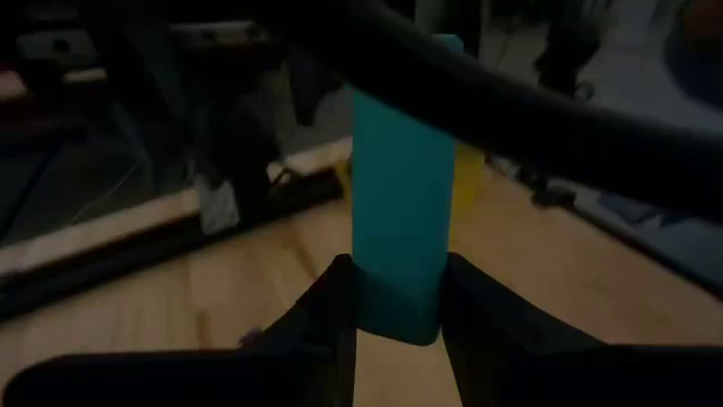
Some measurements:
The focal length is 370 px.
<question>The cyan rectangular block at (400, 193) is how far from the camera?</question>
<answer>Looks like 8.5 centimetres.</answer>
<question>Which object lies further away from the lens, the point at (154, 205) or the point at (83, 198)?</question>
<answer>It would be the point at (83, 198).</answer>
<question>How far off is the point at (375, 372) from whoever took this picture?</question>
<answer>That's 33.4 centimetres.</answer>
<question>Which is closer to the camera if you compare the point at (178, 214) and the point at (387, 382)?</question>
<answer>Looks like the point at (387, 382).</answer>
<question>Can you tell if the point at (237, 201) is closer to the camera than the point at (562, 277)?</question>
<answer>no</answer>
